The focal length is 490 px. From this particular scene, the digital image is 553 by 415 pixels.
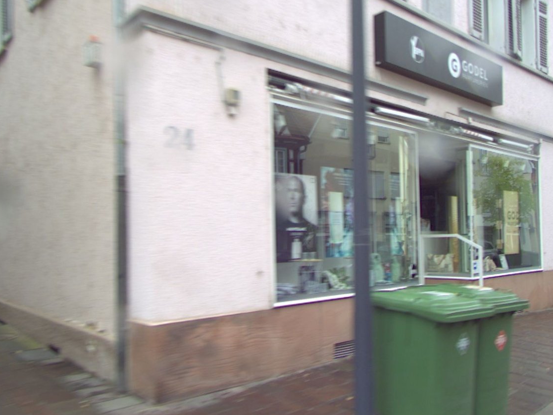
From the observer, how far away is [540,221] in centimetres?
1040

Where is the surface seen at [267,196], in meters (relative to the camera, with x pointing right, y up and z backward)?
(-0.11, 0.11, -5.27)

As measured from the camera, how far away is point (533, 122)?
10.3m

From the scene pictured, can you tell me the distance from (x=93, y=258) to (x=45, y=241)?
166cm

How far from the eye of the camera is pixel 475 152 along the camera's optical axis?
956 cm

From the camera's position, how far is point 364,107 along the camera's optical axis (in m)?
3.19

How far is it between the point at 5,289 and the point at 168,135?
541cm

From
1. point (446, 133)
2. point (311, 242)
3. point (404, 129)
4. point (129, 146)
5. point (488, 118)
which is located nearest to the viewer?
point (129, 146)

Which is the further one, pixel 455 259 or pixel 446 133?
pixel 455 259

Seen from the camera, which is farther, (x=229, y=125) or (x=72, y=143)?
(x=72, y=143)

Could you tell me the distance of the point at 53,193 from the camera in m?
6.24

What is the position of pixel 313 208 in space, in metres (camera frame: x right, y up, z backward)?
(0.48, -0.01, -6.63)

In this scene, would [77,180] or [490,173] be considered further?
[490,173]

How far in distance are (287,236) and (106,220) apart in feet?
7.44

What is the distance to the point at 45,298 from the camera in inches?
253

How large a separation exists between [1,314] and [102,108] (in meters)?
4.93

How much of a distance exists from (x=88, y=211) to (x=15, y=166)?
120 inches

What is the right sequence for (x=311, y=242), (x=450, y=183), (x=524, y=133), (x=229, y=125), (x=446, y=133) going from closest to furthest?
(x=229, y=125) < (x=311, y=242) < (x=446, y=133) < (x=524, y=133) < (x=450, y=183)

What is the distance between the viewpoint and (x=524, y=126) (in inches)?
389

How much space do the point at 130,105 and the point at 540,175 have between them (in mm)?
8822

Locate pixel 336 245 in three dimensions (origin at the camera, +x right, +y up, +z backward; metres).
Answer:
(0.81, -0.51, -6.85)

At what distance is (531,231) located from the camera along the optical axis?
10473 mm

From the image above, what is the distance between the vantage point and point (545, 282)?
33.4ft
